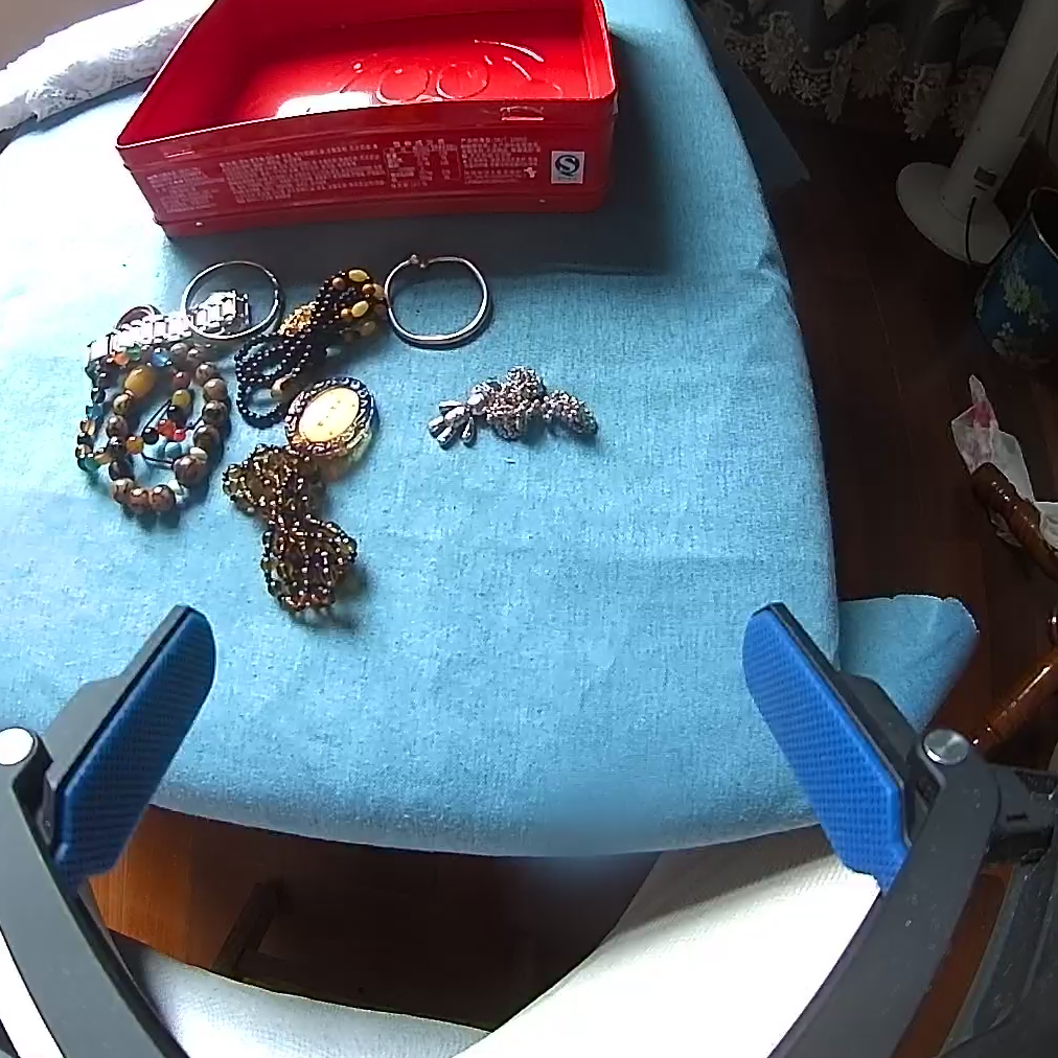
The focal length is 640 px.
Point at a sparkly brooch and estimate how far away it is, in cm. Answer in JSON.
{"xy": [515, 407], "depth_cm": 24.5}
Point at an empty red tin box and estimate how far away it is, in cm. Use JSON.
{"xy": [374, 86], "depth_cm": 36.4}
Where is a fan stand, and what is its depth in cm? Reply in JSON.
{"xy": [991, 148], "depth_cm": 75.5}
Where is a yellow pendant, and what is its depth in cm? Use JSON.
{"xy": [332, 420], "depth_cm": 24.8}
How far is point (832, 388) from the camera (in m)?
0.82
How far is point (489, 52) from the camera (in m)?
0.37
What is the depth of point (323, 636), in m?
0.22
